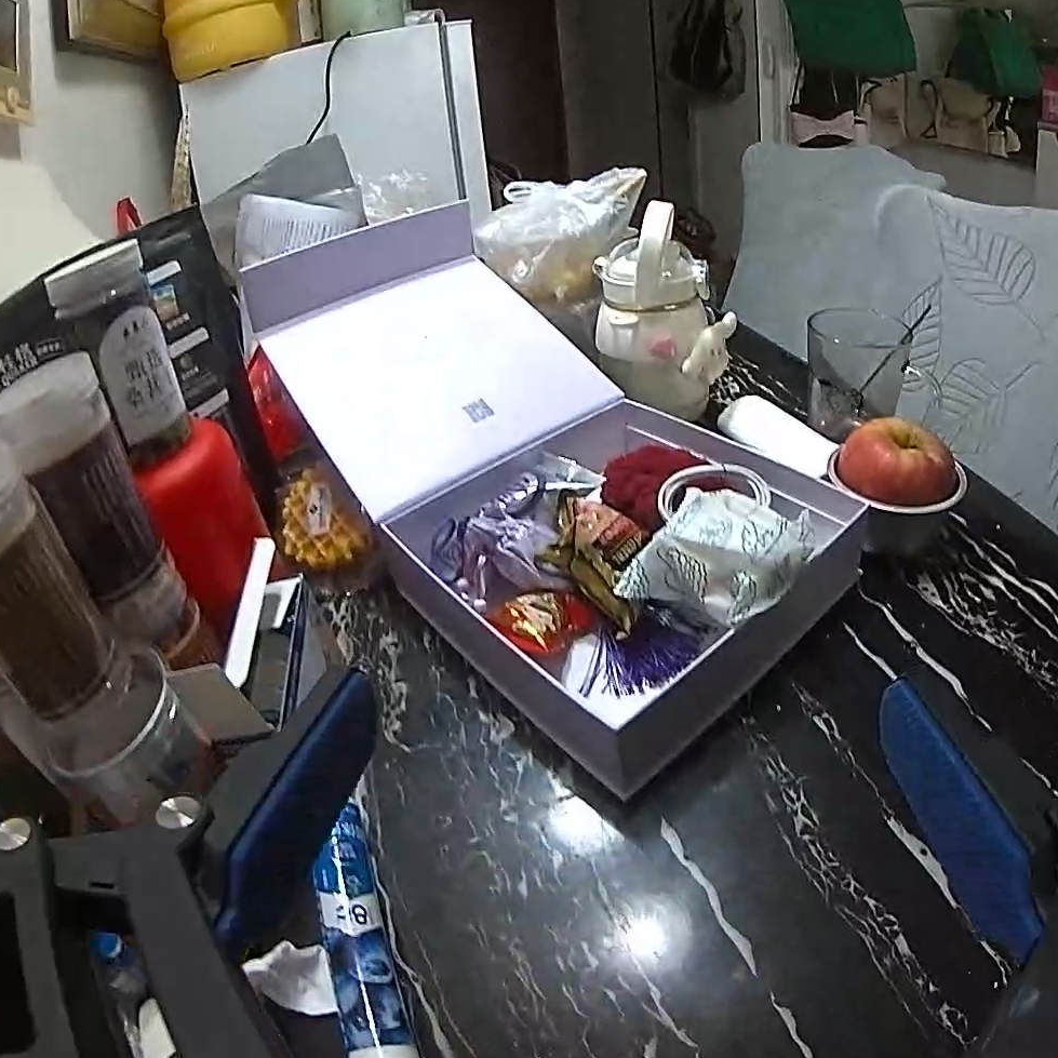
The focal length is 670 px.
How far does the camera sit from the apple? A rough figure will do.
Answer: 0.39 m.
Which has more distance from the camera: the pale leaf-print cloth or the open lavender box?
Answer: The pale leaf-print cloth.
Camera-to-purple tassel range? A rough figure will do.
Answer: 0.37 m.
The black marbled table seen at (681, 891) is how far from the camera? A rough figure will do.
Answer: 0.26 m.
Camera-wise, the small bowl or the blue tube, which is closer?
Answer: The blue tube.
